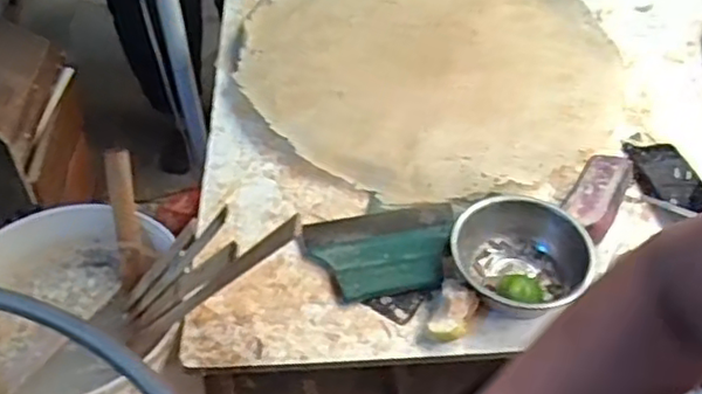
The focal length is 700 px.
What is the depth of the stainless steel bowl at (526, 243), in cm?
85.6
